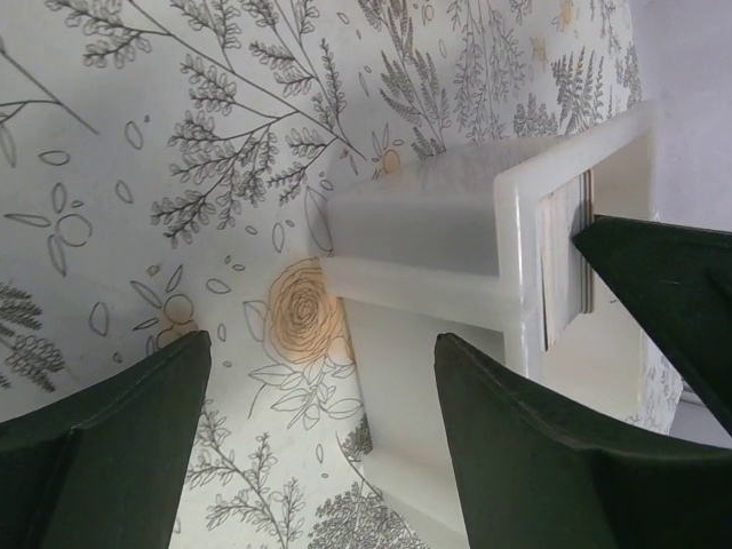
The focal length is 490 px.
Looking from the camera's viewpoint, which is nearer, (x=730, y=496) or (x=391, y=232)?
(x=730, y=496)

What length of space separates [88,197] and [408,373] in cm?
11.8

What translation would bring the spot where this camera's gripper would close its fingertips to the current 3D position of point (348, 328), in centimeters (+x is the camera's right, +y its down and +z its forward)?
(0.6, 0.1, 4.8)

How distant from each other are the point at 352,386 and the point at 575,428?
13.3 cm

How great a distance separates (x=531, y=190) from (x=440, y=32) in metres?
0.12

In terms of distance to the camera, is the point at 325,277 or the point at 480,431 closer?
the point at 480,431

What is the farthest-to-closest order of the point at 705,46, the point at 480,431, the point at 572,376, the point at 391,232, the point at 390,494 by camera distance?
the point at 705,46, the point at 572,376, the point at 390,494, the point at 391,232, the point at 480,431

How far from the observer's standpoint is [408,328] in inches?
6.67

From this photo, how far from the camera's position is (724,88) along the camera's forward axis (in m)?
0.43

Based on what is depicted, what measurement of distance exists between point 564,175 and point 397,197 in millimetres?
48

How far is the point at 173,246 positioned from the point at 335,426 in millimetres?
103

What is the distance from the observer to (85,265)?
12.0cm

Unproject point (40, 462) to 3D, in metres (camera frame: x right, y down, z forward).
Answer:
(-0.042, 0.024, 0.060)

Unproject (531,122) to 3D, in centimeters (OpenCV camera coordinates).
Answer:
(9.5, -8.8, 29.4)

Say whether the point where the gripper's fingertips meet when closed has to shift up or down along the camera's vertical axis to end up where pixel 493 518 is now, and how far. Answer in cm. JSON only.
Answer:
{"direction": "down", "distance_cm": 2.9}

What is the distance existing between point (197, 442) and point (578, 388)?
0.630 ft

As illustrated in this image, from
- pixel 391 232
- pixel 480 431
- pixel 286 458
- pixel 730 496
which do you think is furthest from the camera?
pixel 286 458

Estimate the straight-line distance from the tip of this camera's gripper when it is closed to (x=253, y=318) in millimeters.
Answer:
28

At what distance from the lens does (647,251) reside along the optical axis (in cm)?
15.9

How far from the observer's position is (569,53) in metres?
0.32

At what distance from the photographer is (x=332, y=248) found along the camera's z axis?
18.4 centimetres

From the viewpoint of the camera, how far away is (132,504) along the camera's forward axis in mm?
89

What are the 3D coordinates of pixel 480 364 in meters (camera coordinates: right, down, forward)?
(0.026, 0.021, 0.115)

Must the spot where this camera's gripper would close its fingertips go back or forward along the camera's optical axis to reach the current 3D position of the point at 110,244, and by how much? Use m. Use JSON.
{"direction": "back", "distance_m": 0.025}

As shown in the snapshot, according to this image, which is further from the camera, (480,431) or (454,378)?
(454,378)

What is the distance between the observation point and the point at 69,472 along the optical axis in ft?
0.22

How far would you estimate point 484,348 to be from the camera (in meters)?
0.14
